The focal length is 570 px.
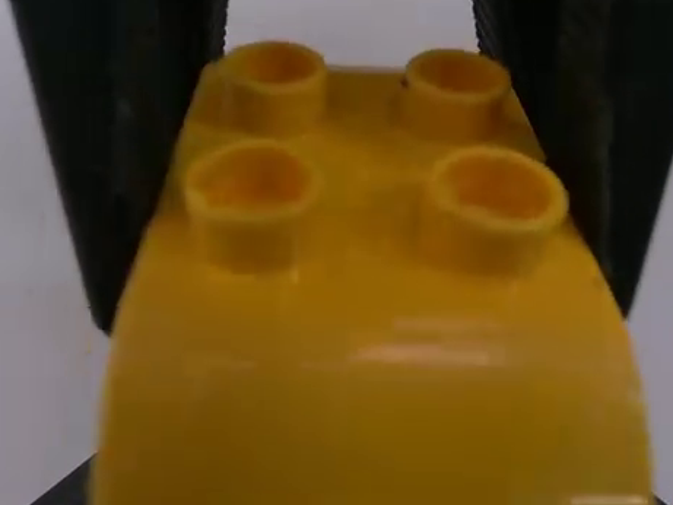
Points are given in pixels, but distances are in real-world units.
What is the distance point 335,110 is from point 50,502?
0.053m

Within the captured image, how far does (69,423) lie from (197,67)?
76mm

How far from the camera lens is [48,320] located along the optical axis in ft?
0.404

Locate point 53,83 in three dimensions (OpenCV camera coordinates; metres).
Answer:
(-0.020, -0.012, 0.039)

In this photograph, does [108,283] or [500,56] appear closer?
[108,283]

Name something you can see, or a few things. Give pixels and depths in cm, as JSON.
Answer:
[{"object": "rounded yellow block", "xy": [368, 457], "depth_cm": 3.4}]

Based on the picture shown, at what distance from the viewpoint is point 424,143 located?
0.163ft

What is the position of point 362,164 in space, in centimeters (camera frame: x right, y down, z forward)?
(0.2, -0.7, 4.7)

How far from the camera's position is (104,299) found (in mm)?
45

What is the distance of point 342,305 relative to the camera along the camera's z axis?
0.037 metres

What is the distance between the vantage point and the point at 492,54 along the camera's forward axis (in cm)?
6.9

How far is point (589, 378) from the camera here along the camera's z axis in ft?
0.121

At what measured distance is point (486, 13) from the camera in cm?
6.9

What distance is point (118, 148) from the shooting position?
1.62 inches

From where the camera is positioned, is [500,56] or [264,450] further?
[500,56]

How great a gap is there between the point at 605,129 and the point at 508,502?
2.6cm
